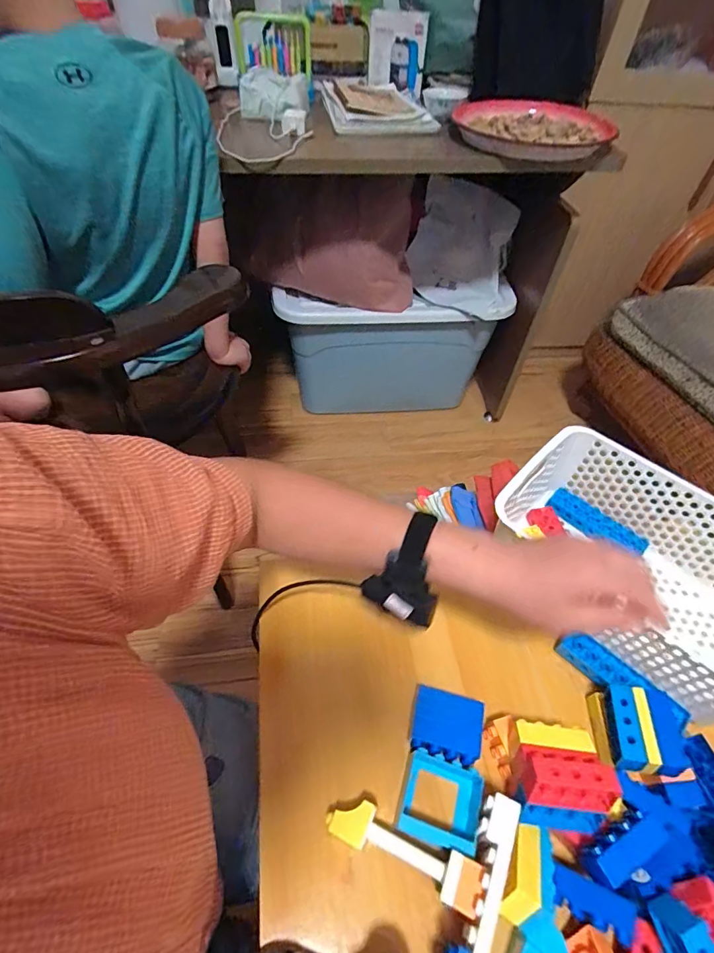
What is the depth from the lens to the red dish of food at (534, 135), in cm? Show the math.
Opposite edges: (451, 122), (618, 133)
True size parallel to the image plane ≈ 32.5 cm
Size in pixels = sqrt((618 - 451)^2 + (133 - 122)^2) = 167 px
Focal length ≈ 440 px
Distance from the camera = focal length * true size / size in pixels = 440 * 32.5 / 167 = 85.6 cm
